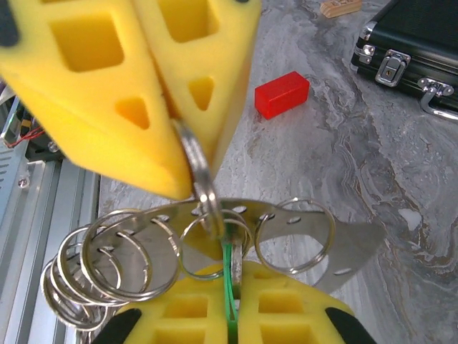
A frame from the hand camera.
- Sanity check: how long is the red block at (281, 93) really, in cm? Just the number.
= 7.0
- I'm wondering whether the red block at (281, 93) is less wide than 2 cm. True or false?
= False
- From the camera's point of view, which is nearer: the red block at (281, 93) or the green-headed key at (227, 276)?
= green-headed key
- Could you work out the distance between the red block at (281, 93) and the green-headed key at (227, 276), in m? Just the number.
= 0.280
